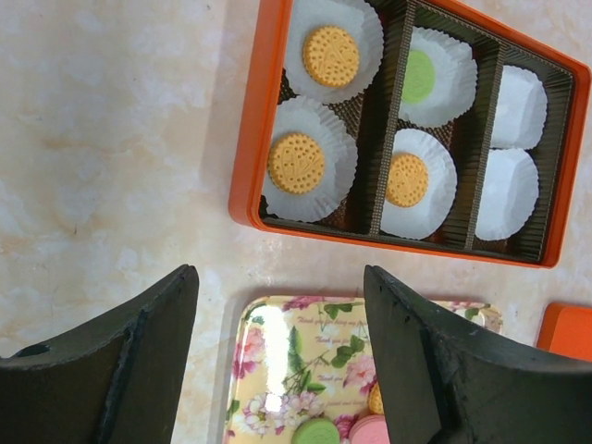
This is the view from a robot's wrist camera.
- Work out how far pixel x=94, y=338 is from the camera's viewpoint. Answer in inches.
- 3.1in or so.
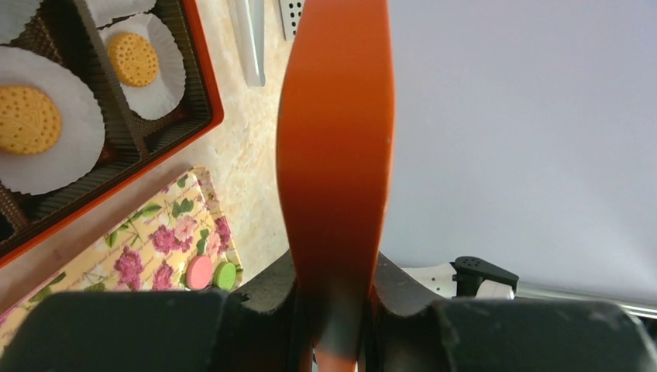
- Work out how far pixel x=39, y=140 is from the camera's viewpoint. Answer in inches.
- 9.5in or so.
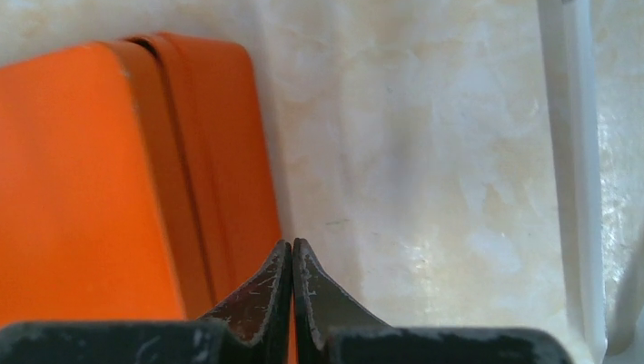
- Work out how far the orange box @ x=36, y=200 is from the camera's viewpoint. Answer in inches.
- 6.4in or so.
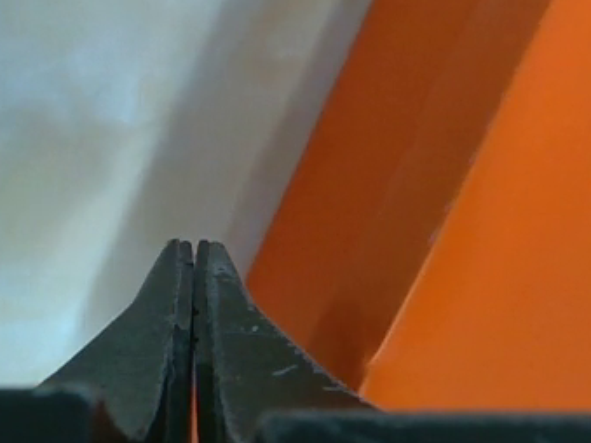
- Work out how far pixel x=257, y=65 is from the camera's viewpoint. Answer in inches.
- 7.3in or so.
